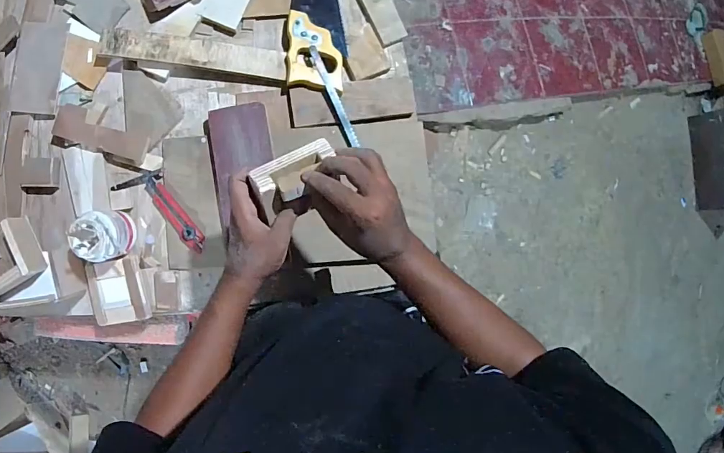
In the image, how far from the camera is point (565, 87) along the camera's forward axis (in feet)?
4.878

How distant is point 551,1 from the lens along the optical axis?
145.0cm

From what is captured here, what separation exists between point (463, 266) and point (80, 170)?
4.252 ft

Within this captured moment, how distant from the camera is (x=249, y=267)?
0.494m

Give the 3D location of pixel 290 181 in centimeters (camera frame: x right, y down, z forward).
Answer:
(-7.9, -5.0, 48.3)

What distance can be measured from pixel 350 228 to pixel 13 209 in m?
0.632

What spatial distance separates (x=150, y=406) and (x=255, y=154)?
421mm

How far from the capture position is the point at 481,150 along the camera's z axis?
5.109 feet

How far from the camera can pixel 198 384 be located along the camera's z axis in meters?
0.449

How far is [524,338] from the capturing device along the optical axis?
0.487 m

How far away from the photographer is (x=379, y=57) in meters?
0.744

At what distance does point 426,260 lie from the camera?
1.654 ft

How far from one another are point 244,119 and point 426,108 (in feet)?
2.761

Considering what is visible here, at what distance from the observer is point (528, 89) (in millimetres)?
1452

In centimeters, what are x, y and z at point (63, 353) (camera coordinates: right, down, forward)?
(-106.6, 51.7, 131.5)

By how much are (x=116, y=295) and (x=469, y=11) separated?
4.556 feet

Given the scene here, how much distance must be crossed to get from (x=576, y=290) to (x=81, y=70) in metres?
1.795

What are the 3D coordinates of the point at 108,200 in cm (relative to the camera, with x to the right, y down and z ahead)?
(-43.2, -3.6, 66.8)
